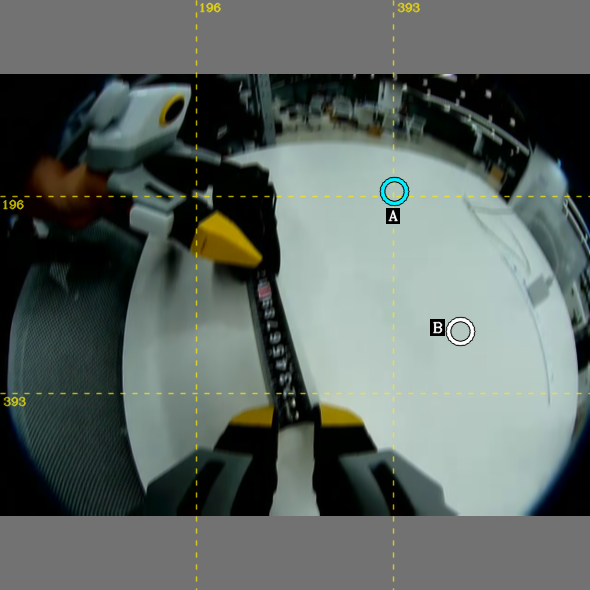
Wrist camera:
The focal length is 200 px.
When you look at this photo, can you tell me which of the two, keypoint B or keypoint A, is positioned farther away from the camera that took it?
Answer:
keypoint A
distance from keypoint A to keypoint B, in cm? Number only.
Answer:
23.4
